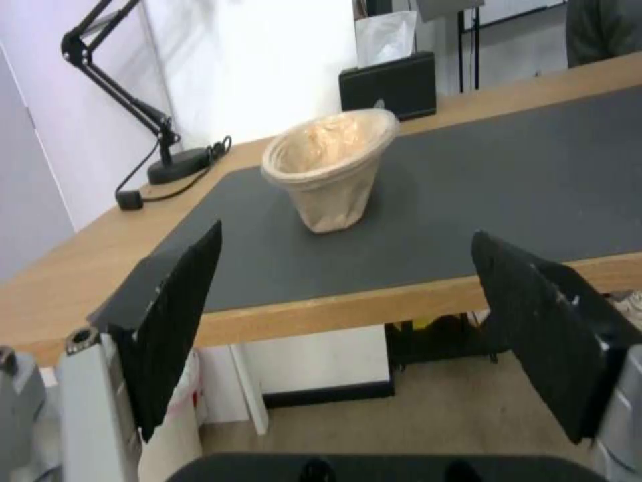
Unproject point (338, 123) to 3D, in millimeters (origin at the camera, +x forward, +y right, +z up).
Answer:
(455, 25, 126)

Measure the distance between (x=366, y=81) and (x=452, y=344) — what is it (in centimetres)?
86.0

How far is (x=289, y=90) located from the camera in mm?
854

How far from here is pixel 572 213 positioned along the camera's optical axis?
0.942ft

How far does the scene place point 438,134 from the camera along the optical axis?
0.549 meters

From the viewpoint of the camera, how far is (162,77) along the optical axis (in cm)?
87.2

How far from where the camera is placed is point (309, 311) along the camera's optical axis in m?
0.279

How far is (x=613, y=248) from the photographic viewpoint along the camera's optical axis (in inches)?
9.49

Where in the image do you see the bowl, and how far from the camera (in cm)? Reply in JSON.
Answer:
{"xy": [332, 167], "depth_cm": 28.7}

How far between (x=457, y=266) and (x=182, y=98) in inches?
33.61

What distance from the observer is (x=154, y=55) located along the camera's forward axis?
842mm

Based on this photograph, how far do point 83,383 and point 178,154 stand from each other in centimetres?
81.3

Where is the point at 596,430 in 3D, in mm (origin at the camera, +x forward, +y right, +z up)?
(77, 66, -33)

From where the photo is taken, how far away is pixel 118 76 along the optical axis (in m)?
0.859

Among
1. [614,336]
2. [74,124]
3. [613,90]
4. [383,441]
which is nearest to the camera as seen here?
[614,336]

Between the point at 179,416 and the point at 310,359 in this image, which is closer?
the point at 179,416

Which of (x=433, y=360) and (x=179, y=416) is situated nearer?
(x=179, y=416)

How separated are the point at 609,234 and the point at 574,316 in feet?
0.793
